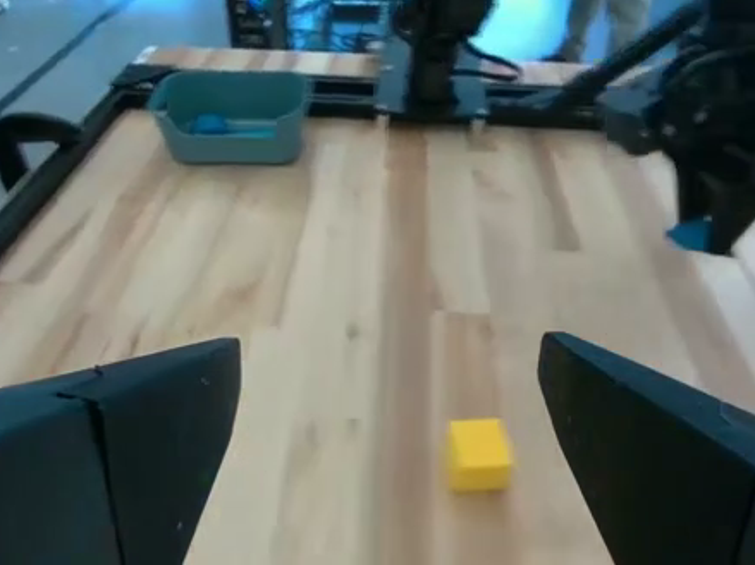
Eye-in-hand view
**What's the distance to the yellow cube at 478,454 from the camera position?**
12.1 in

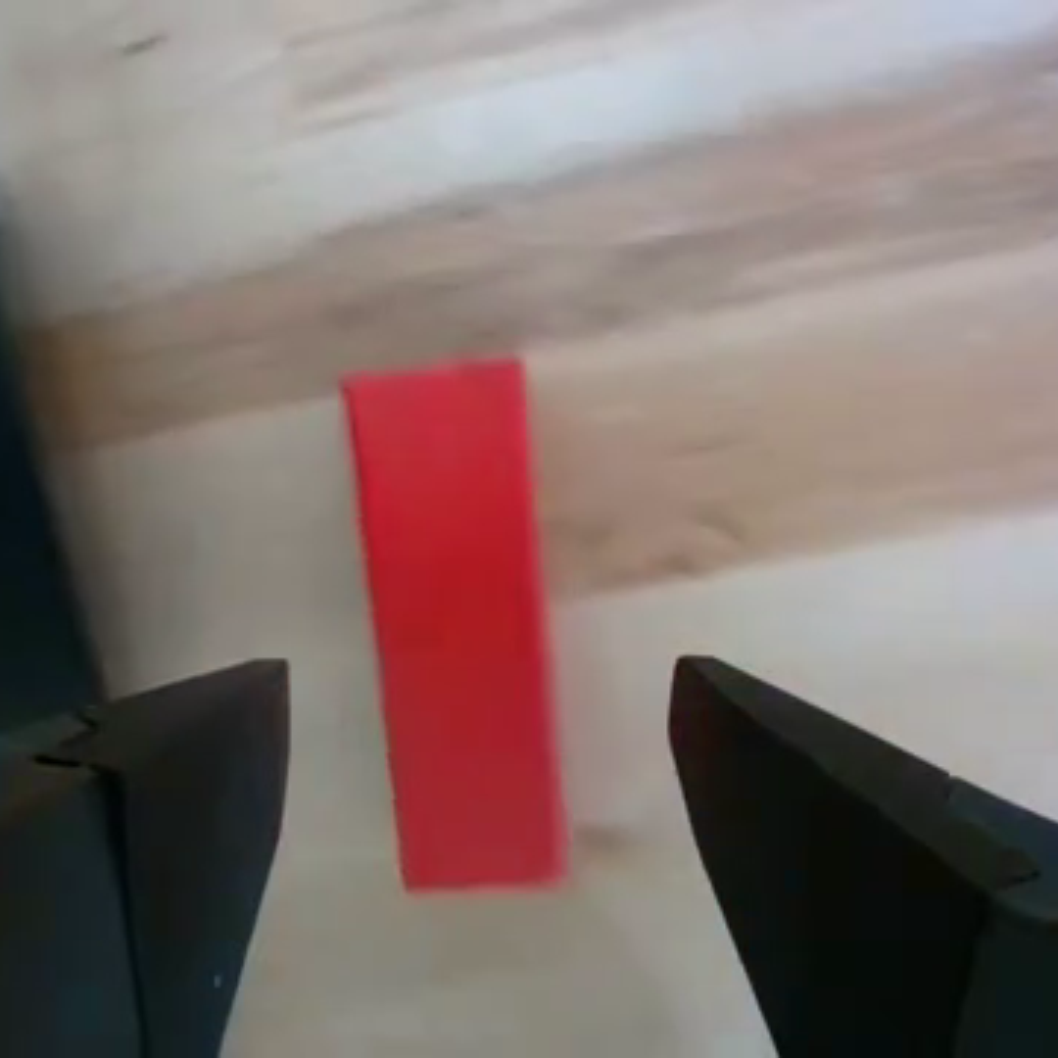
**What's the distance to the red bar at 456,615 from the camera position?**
6.4 in

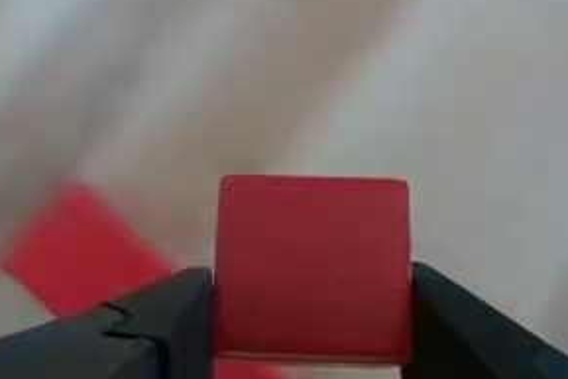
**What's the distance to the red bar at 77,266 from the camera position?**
7.0 in

